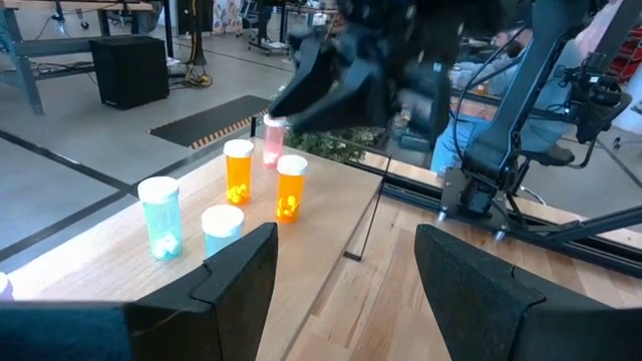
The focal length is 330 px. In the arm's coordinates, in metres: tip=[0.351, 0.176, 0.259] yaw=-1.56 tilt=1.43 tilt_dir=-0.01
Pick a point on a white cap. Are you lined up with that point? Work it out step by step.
White cap: pixel (158, 187)
Going straight down, the gripper lands: below the picture
Error right in the picture ≈ -0.122 m
Error up in the picture ≈ 0.116 m
Picture right, in the arm's axes = (cos(yaw), sin(yaw)) = (cos(-1.56), sin(-1.56)) = (0.011, -1.000)
Picture up, in the arm's axes = (-sin(yaw), cos(yaw)) = (1.000, 0.011)
Move = error right · picture right + error up · picture up = -0.122 · (0.011, -1.000) + 0.116 · (1.000, 0.011) = (0.115, 0.123) m
Goal = tip + move = (0.351, 0.176) + (0.115, 0.123) = (0.466, 0.299) m
Distance to move = √(0.115² + 0.123²) = 0.168 m
Lined up (within 0.02 m)? 0.168 ≥ 0.02, so no
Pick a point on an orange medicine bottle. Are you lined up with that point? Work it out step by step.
Orange medicine bottle: pixel (293, 163)
Going straight down, the gripper lands: below the picture
Error right in the picture ≈ -0.030 m
Error up in the picture ≈ 0.179 m
Picture right, in the arm's axes = (cos(yaw), sin(yaw)) = (cos(-1.56), sin(-1.56)) = (0.011, -1.000)
Picture up, in the arm's axes = (-sin(yaw), cos(yaw)) = (1.000, 0.011)
Move = error right · picture right + error up · picture up = -0.030 · (0.011, -1.000) + 0.179 · (1.000, 0.011) = (0.179, 0.032) m
Goal = tip + move = (0.351, 0.176) + (0.179, 0.032) = (0.530, 0.208) m
Distance to move = √(0.179² + 0.032²) = 0.182 m
Lined up (within 0.02 m)? 0.182 ≥ 0.02, so no
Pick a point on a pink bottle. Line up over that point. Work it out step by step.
Pink bottle: pixel (277, 136)
Going straight down, the gripper lands: below the picture
Error right in the picture ≈ -0.057 m
Error up in the picture ≈ 0.284 m
Picture right, in the arm's axes = (cos(yaw), sin(yaw)) = (cos(-1.56), sin(-1.56)) = (0.011, -1.000)
Picture up, in the arm's axes = (-sin(yaw), cos(yaw)) = (1.000, 0.011)
Move = error right · picture right + error up · picture up = -0.057 · (0.011, -1.000) + 0.284 · (1.000, 0.011) = (0.283, 0.060) m
Goal = tip + move = (0.351, 0.176) + (0.283, 0.060) = (0.634, 0.236) m
Distance to move = √(0.283² + 0.060²) = 0.289 m
Lined up to begin with (within 0.02 m)? 0.289 ≥ 0.02, so no
